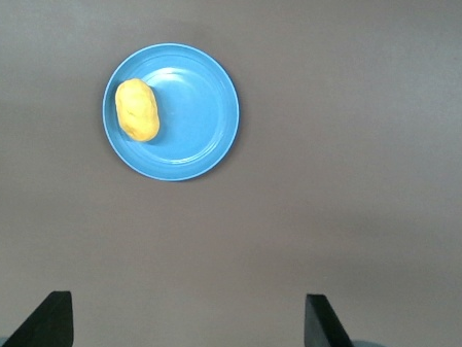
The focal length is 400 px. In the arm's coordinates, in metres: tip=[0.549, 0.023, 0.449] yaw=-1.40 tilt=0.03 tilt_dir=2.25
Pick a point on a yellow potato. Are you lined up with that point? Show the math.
Yellow potato: pixel (135, 97)
Going straight down, the gripper lands at: (216, 159)
Error right in the picture ≈ -0.109 m
Error up in the picture ≈ 0.093 m
Picture right, in the arm's axes = (cos(yaw), sin(yaw)) = (cos(-1.40), sin(-1.40)) = (0.170, -0.985)
Picture up, in the arm's axes = (-sin(yaw), cos(yaw)) = (0.985, 0.170)
Move = error right * picture right + error up * picture up = -0.109 * (0.170, -0.985) + 0.093 * (0.985, 0.170) = (0.073, 0.123) m
Goal = tip + move = (0.549, 0.023) + (0.073, 0.123) = (0.622, 0.146) m
Length of the move = sqrt(0.073^2 + 0.123^2) = 0.143 m
Lined up (within 0.02 m)? 0.143 >= 0.02, so no
